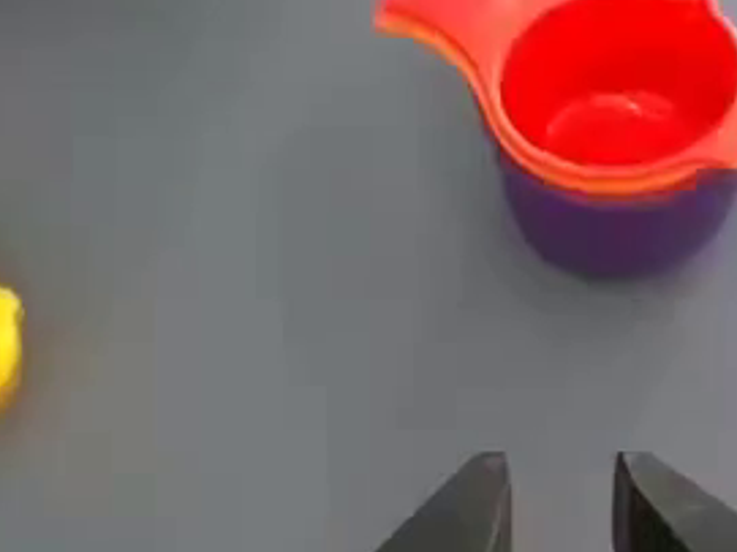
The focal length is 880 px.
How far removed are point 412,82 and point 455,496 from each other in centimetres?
28.2

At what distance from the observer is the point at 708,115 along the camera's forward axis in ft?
0.88

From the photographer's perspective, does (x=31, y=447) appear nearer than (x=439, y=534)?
No

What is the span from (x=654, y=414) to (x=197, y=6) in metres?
0.27

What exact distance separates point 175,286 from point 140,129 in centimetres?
8.1

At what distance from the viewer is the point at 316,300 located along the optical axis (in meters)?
0.31

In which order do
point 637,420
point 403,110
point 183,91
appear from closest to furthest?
point 637,420 < point 403,110 < point 183,91

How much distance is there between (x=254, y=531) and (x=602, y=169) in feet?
0.50

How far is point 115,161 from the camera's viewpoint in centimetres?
37.2

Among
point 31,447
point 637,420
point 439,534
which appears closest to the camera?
point 439,534

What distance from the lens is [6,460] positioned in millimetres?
314

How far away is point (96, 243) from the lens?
352 mm

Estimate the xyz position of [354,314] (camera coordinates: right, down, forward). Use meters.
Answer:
(-0.004, 0.013, 0.306)

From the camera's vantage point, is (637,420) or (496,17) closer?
(637,420)

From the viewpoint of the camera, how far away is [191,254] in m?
0.34

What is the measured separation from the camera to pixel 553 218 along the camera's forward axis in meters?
0.27

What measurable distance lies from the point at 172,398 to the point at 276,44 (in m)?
0.16

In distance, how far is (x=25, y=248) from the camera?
361 millimetres

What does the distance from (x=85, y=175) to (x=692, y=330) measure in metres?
0.24

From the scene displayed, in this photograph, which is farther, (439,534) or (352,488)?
(352,488)

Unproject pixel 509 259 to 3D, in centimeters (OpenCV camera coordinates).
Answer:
(4.8, -0.5, 30.1)

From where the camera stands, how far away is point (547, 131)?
11.52 inches

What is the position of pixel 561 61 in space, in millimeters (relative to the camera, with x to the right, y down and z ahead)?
(63, -69, 288)
